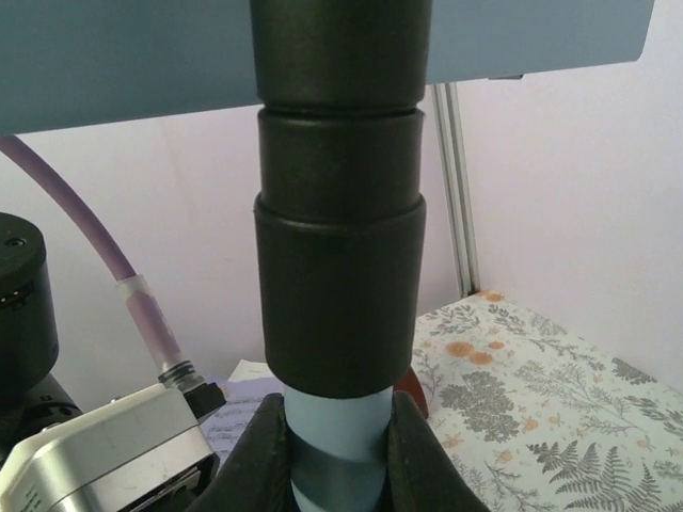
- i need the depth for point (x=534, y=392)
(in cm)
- 59.0 cm
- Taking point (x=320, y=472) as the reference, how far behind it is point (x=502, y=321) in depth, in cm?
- 66.9 cm
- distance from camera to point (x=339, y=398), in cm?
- 7.2 cm
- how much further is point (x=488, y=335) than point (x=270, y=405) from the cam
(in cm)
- 63.6 cm
